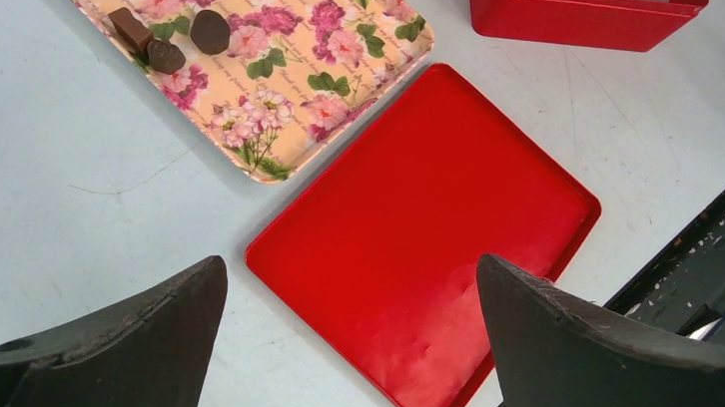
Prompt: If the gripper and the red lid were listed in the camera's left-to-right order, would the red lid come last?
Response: Yes.

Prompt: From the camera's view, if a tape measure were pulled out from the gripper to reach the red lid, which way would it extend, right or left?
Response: Right.

